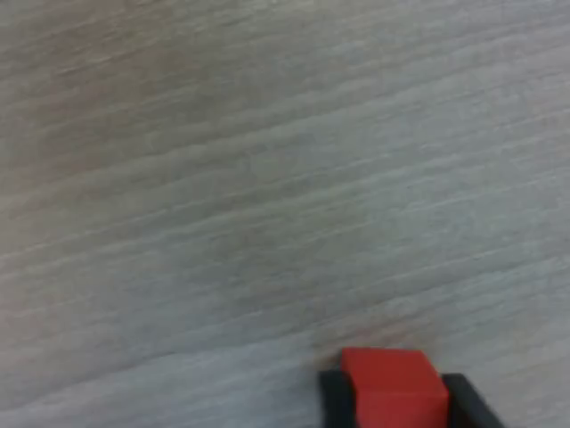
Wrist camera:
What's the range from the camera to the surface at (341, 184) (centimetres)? about 16 centimetres
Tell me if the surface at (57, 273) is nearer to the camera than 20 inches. yes
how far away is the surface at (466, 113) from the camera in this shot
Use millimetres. about 154 millimetres
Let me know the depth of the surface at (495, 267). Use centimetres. about 17 centimetres
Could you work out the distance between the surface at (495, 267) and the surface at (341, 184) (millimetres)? about 54 millimetres
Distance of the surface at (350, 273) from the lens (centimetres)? about 16 centimetres
